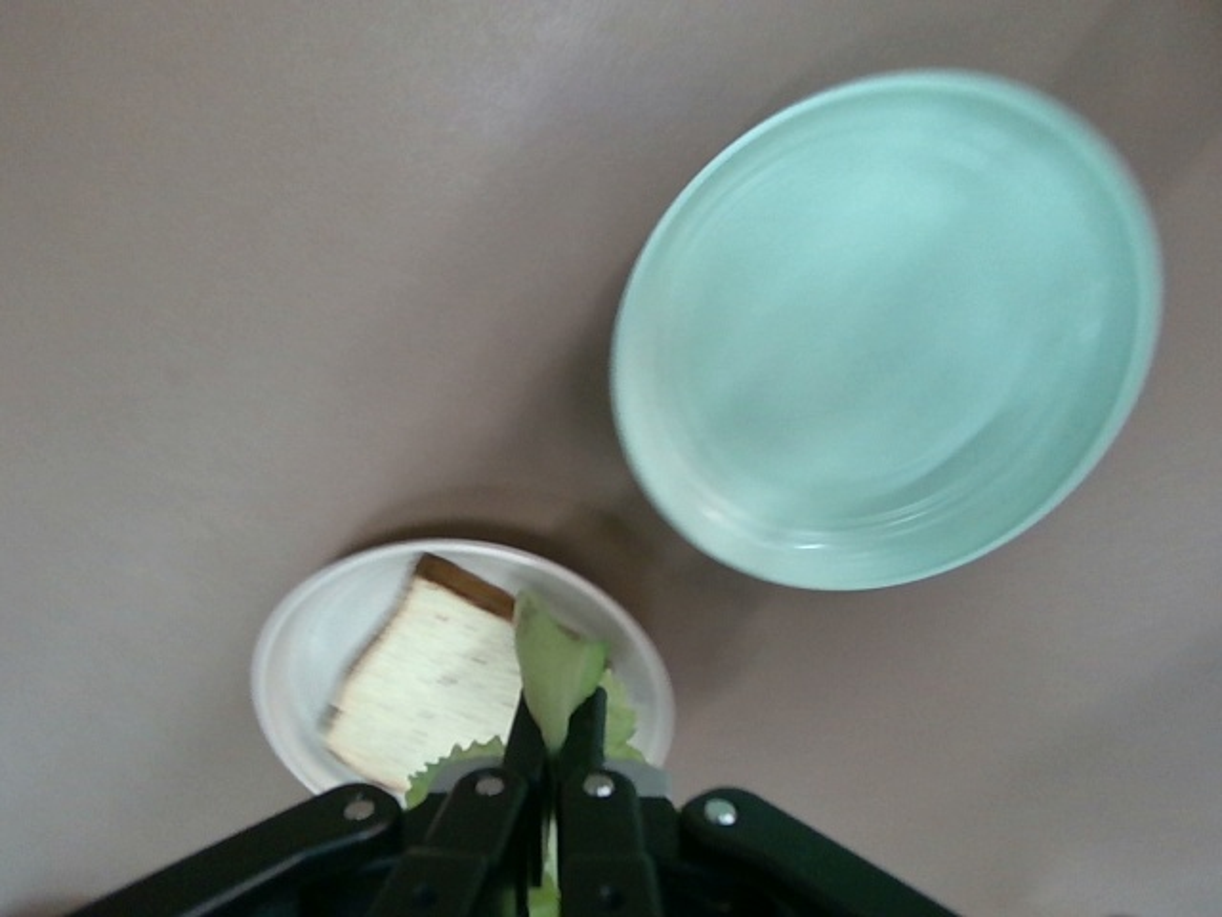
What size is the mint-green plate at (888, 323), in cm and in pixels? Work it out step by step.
True span: about 20.1 cm
Edge pixels: (642, 481), (1131, 179)
Span in pixels = sqrt((1131 - 642)^2 + (481 - 179)^2) = 575 px
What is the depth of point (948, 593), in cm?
35.1
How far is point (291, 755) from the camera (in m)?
0.374
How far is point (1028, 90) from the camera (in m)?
0.256
